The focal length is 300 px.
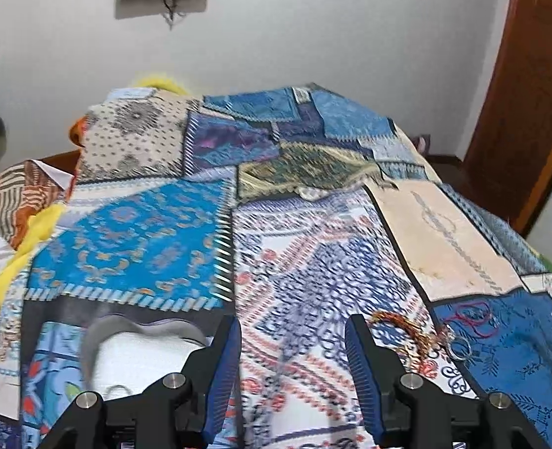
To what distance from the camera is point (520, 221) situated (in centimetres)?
101.4

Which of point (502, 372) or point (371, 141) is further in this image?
point (371, 141)

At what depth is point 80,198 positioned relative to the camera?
1.575 ft

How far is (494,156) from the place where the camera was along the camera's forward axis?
5.347 feet

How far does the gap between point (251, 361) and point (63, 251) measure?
22.3 centimetres

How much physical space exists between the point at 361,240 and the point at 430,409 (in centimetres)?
22.1

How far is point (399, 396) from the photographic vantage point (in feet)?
0.22

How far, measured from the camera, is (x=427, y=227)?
1.121 ft

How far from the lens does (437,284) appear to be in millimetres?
238

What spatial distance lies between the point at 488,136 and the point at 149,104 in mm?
2080

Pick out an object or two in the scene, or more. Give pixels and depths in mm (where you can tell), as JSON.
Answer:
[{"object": "heart-shaped jewelry box", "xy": [140, 353], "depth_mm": 192}, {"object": "brown door", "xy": [535, 76]}, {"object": "patchwork bedspread", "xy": [303, 235], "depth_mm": 327}]

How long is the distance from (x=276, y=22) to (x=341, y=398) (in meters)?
1.50

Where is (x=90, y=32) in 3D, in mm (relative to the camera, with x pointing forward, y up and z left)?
(974, 876, 843)

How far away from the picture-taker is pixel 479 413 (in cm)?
5.8

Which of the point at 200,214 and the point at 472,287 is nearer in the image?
the point at 472,287

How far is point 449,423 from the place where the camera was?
5.2 cm

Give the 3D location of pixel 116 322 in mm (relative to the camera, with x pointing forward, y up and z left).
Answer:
(203, -72, 124)
